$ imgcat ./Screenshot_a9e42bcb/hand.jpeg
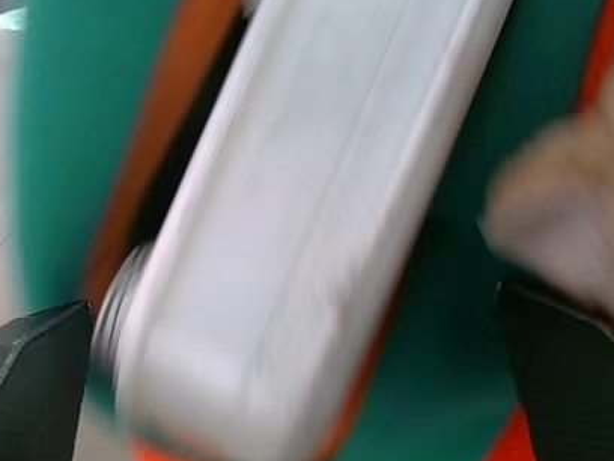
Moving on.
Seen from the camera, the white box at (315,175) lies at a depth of eight centimetres.
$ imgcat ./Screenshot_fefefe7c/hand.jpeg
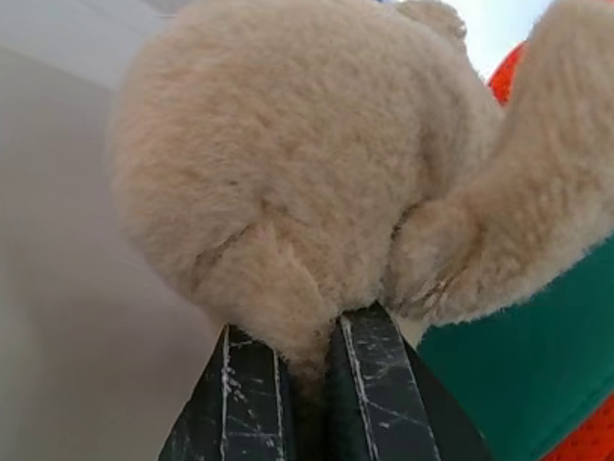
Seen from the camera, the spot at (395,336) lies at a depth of eight centimetres.
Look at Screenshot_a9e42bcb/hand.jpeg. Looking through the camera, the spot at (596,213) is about eight centimetres away.
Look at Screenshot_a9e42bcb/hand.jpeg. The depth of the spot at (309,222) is eight centimetres.
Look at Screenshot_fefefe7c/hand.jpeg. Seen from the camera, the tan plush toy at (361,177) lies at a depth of eight centimetres.
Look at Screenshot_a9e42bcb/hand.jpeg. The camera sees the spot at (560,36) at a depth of eight centimetres.
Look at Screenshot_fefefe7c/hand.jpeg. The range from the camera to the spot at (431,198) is nine centimetres.
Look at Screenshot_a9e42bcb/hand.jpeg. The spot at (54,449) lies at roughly seven centimetres from the camera.
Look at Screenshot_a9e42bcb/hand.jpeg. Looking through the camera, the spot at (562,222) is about eight centimetres away.
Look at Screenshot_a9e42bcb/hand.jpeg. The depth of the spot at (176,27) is nine centimetres.
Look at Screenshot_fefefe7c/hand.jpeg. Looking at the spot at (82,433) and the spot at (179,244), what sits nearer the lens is the spot at (179,244).
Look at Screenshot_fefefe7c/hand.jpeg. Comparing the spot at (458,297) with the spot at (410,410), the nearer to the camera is the spot at (410,410).
